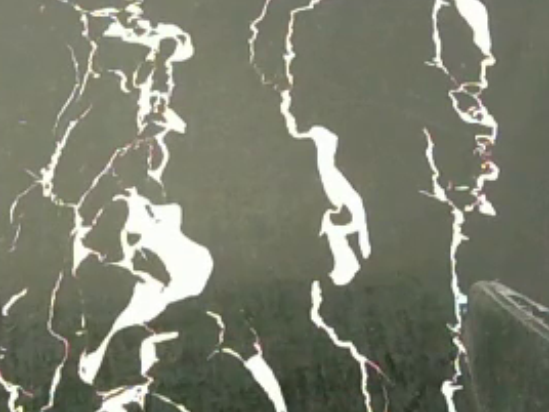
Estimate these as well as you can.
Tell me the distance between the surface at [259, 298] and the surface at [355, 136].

61 millimetres

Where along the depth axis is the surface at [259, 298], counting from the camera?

224 millimetres

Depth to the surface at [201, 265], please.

228 millimetres

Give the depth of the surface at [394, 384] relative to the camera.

212 millimetres

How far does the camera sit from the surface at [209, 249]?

231 millimetres

